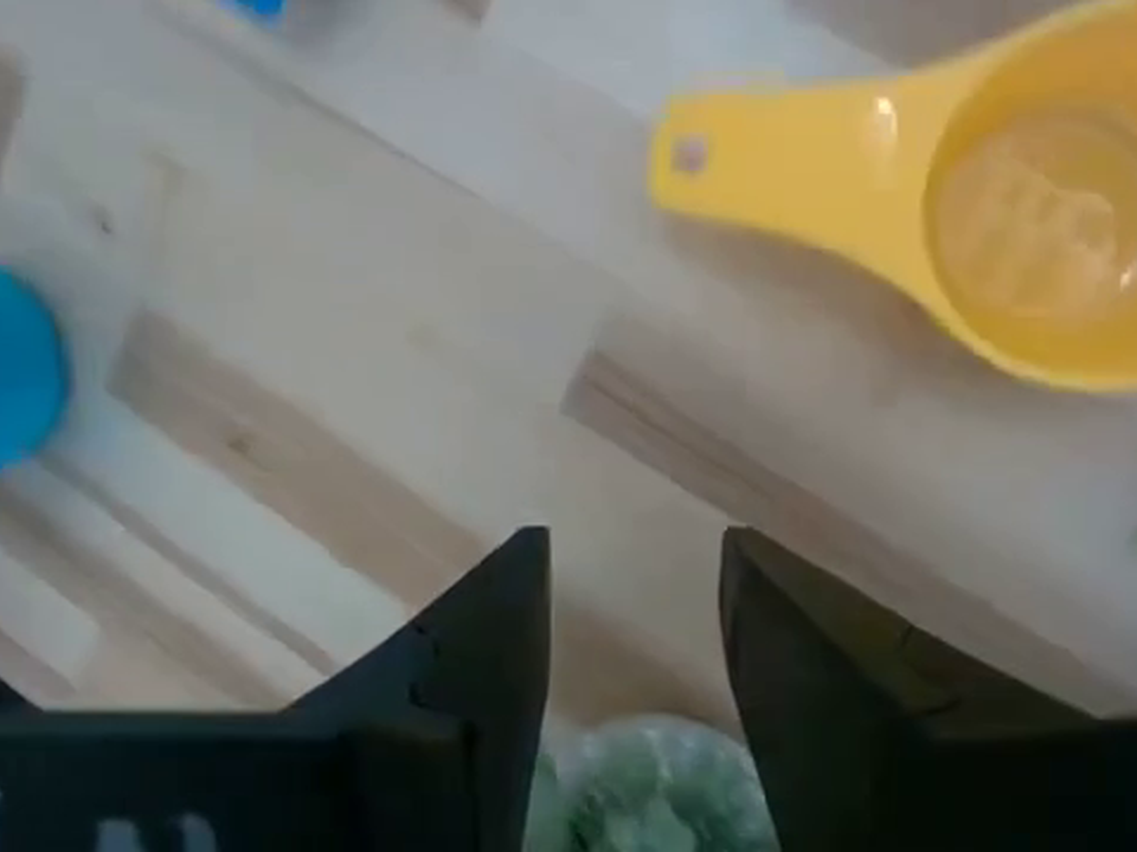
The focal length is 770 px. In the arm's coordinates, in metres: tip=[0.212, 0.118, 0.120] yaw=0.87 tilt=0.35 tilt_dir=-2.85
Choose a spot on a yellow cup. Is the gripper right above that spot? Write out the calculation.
Yellow cup: at (1043, 211)
Spot straight below the gripper: (731, 427)
Error right in the picture ≈ 0.080 m
Error up in the picture ≈ 0.062 m
Picture right, in the arm's axes = (cos(yaw), sin(yaw)) = (cos(0.87), sin(0.87)) = (0.645, 0.764)
Picture up, in the arm's axes = (-sin(yaw), cos(yaw)) = (-0.764, 0.645)
Move = error right · picture right + error up · picture up = 0.080 · (0.645, 0.764) + 0.062 · (-0.764, 0.645) = (0.004, 0.101) m
Goal = tip + move = (0.212, 0.118) + (0.004, 0.101) = (0.216, 0.219) m
Length of the move = √(0.004² + 0.101²) = 0.101 m
Lined up (within 0.02 m)? 0.101 ≥ 0.02, so no
